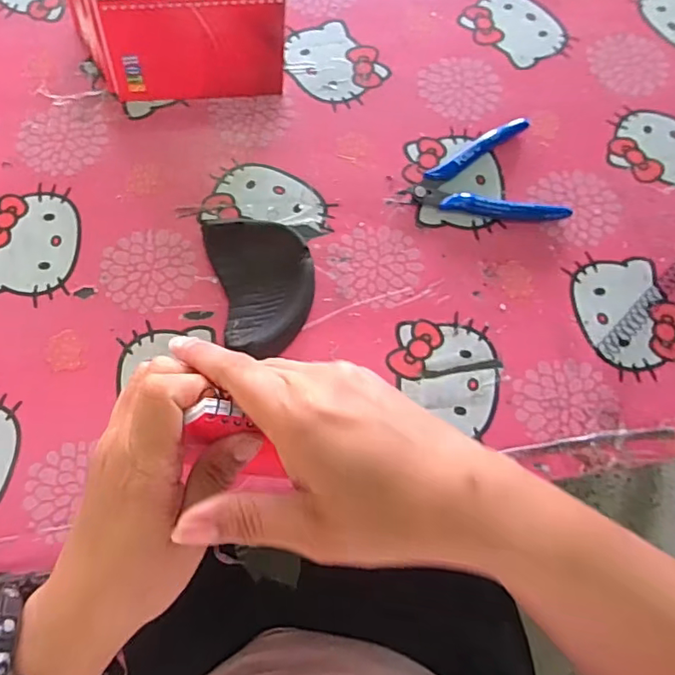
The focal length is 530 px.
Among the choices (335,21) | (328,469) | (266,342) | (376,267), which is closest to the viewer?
(328,469)

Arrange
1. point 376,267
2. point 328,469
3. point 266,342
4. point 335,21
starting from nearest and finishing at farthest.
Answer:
1. point 328,469
2. point 266,342
3. point 376,267
4. point 335,21

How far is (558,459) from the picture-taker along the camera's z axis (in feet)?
1.22

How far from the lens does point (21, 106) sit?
0.37 m

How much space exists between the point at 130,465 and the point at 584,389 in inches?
11.92

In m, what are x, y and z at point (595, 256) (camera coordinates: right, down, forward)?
(0.183, -0.063, 0.413)

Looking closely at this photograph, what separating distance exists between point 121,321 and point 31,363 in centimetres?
6.4

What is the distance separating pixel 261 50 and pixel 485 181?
0.20 metres

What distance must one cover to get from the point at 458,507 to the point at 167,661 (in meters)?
0.30

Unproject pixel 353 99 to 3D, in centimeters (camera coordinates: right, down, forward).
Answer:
(1.0, -19.5, 41.6)

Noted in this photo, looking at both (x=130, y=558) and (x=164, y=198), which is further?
(x=164, y=198)

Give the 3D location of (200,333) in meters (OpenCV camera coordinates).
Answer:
(-0.097, -0.004, 0.355)

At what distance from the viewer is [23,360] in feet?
1.08

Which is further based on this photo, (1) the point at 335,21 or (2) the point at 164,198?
(1) the point at 335,21

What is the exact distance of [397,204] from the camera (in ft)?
1.30

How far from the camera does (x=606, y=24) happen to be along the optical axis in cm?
47.1

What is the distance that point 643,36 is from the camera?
0.47 meters

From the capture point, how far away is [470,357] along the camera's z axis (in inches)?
14.96

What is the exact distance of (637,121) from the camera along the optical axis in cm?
44.8

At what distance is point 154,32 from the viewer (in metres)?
0.34

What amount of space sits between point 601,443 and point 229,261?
0.27 m

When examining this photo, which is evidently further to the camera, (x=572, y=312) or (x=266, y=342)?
(x=572, y=312)

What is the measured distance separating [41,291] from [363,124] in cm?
27.5
